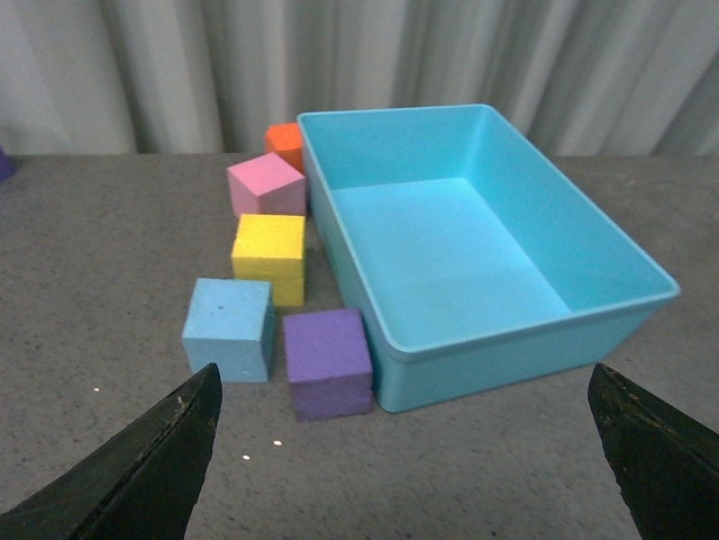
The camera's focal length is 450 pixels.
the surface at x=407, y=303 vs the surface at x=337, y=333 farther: the surface at x=407, y=303
